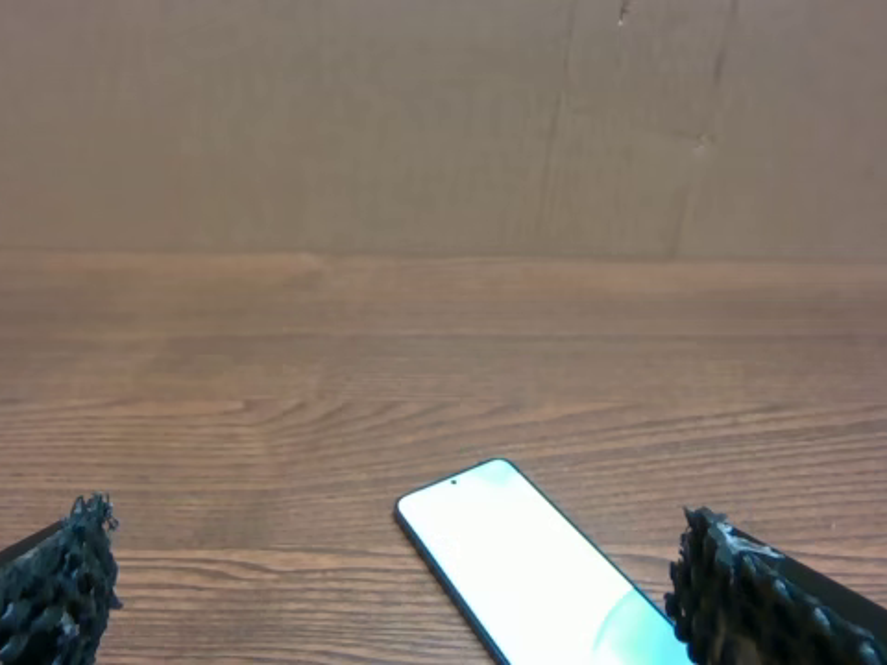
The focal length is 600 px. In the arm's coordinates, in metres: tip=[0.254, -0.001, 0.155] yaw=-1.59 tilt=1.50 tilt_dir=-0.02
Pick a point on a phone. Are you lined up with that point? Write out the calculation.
Phone: at (555, 610)
Where the gripper would land, going straight down: below the picture
Error right in the picture: about 0.075 m
Error up in the picture: about 0.102 m
Picture right, in the arm's axes = (cos(yaw), sin(yaw)) = (cos(-1.59), sin(-1.59)) = (-0.019, -1.000)
Picture up, in the arm's axes = (-sin(yaw), cos(yaw)) = (1.000, -0.019)
Move = error right * picture right + error up * picture up = 0.075 * (-0.019, -1.000) + 0.102 * (1.000, -0.019) = (0.101, -0.077) m
Goal = tip + move = (0.254, -0.001) + (0.101, -0.077) = (0.355, -0.078) m
Length of the move = sqrt(0.101^2 + (-0.077)^2) = 0.127 m
Lined up (within 0.02 m)? 0.127 >= 0.02, so no
